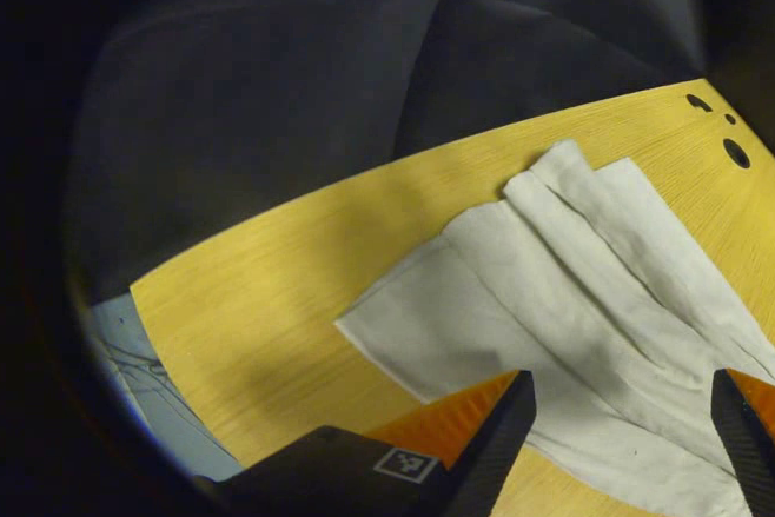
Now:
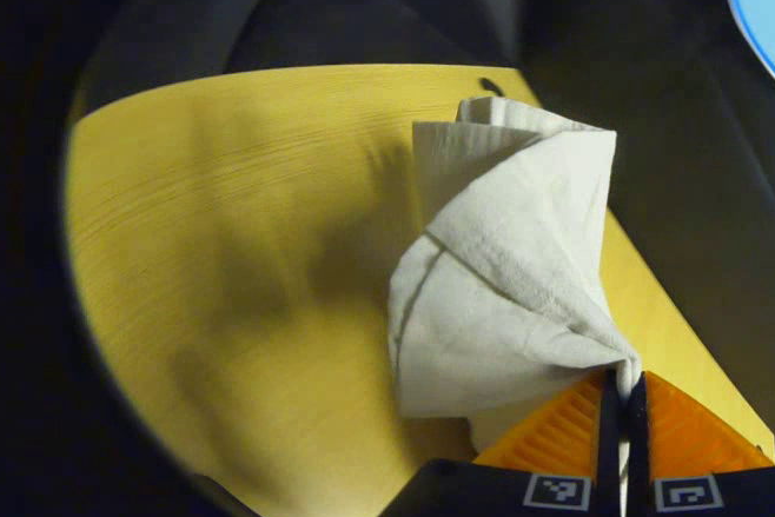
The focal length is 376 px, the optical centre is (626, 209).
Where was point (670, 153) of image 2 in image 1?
out of view
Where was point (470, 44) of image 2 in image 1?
[656, 60]
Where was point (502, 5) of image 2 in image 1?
[680, 18]
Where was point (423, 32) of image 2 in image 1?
[606, 53]
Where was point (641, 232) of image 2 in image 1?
out of view
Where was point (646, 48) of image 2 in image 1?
out of view
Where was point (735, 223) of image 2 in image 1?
out of view
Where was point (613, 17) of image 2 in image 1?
out of view
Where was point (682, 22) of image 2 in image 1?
out of view
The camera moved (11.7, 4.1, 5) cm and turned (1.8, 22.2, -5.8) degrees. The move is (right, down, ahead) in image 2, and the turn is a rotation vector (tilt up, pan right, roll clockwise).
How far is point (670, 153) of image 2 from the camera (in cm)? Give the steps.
Same point in image 1: out of view, so can't triangulate
Depth by eye ≈ 54.4 cm
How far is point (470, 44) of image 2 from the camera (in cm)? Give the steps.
Same point in image 1: (656, 60)
Lens distortion: too large to triangulate
Depth by eye ≈ 57.5 cm
